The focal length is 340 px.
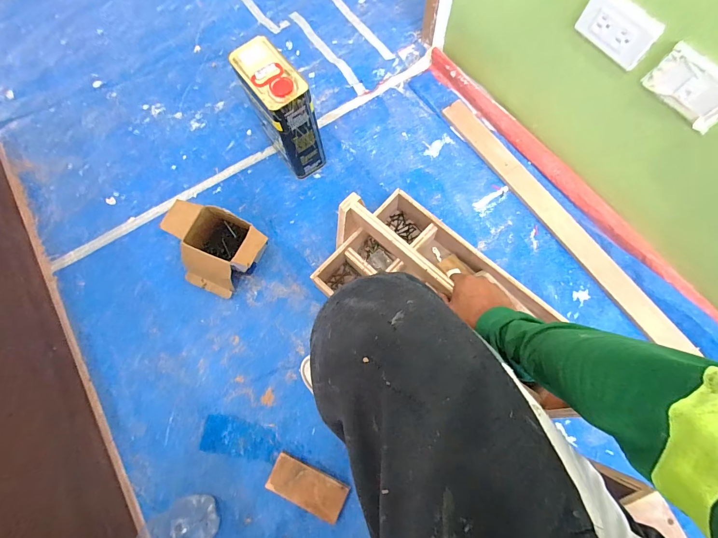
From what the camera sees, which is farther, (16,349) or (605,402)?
(16,349)

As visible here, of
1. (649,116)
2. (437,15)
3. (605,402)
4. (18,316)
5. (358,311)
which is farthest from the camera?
(437,15)

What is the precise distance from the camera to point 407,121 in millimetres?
876

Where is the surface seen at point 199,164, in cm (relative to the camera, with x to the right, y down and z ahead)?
(-40.3, -26.4, 86.9)

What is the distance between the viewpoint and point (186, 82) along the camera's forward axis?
920 millimetres

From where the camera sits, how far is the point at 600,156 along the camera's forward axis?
747 mm

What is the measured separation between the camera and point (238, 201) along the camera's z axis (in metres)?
0.833

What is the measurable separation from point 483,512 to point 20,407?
75.0 cm

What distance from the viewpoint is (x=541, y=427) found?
27.9 cm

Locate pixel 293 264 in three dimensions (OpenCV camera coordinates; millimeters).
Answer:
(-152, -9, 795)

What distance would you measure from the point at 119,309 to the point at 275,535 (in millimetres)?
576

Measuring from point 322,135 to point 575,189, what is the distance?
1.980ft

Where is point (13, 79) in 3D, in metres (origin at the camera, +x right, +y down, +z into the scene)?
(-0.933, -0.512, 0.929)

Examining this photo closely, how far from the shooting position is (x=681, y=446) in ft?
0.697

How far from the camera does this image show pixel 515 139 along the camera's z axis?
0.809m

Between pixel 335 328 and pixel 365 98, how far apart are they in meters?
0.801

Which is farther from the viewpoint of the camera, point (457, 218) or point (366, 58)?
point (366, 58)

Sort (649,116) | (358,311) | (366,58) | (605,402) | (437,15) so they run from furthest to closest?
(366,58) → (437,15) → (649,116) → (605,402) → (358,311)

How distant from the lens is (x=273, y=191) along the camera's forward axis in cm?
83.8

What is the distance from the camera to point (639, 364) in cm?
26.7

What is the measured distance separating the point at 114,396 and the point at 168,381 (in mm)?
102

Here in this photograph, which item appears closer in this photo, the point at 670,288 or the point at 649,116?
the point at 649,116

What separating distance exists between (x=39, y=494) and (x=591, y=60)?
46.24 inches
